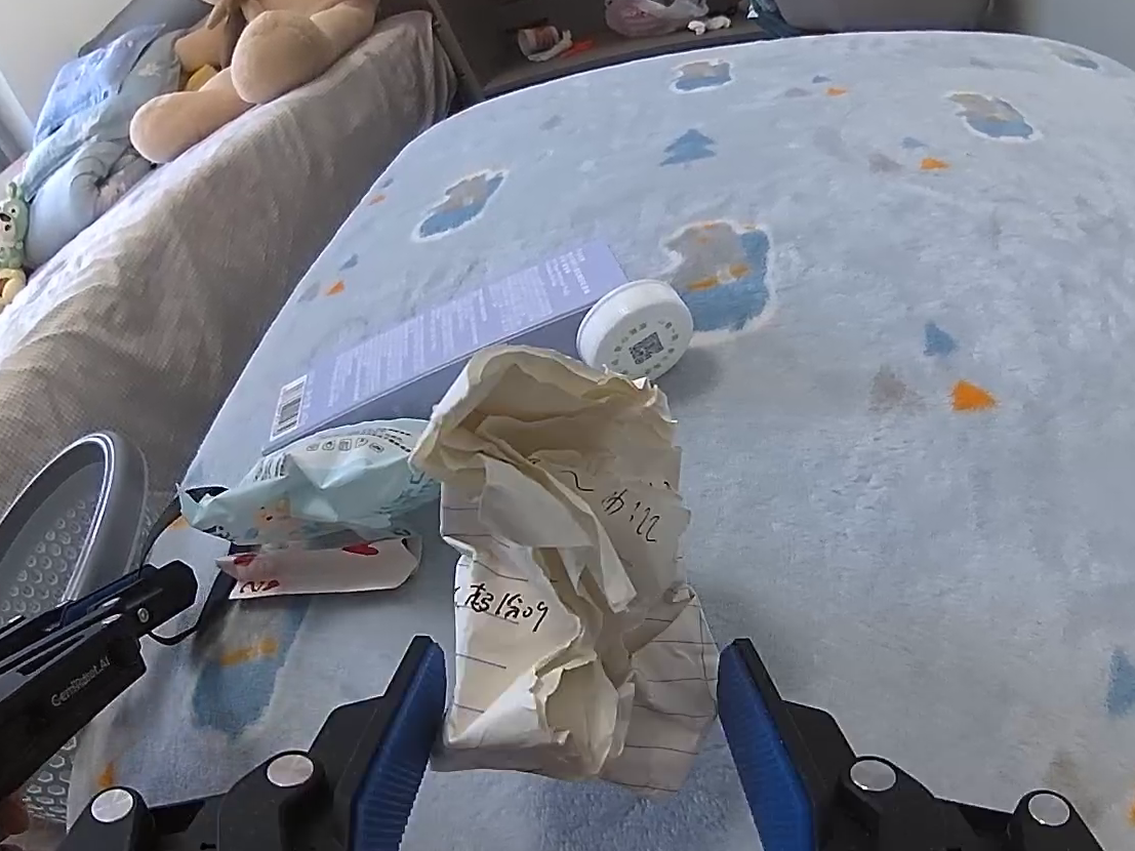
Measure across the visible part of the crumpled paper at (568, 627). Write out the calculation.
Actual size ≈ 7.4 cm
Opposite edges: (548, 349), (580, 779)
Apparent size = √((580 − 548)² + (779 − 349)²) = 431 px
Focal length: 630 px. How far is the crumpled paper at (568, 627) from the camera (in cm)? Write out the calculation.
Depth = focal length × actual size / apparent size = 630 × 7.4 / 431 = 10.8 cm
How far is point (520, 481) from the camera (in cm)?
10.1
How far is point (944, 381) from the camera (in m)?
0.179
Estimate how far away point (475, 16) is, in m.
1.088
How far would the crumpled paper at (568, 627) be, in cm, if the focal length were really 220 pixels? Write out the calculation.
Depth = focal length × actual size / apparent size = 220 × 7.4 / 431 = 3.8 cm
